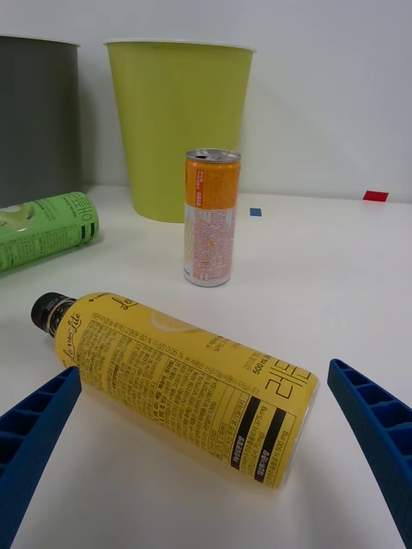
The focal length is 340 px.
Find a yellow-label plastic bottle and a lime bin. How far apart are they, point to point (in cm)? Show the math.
Yellow-label plastic bottle: at (180, 387), depth ≈ 18.0 cm
Lime bin: at (178, 120), depth ≈ 42.5 cm
Gap across the image ≈ 25.7 cm
Depth gap = 42.5 - 18.0 = 24.5 cm
Total distance = √(gap across the image² + depth gap²) = √(25.7² + 24.5²) = 35.5 cm
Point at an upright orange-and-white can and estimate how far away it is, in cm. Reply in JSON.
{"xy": [212, 217], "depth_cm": 31.7}
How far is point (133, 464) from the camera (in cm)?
19.6
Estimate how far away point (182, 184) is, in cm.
47.4
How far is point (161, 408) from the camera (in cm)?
18.4
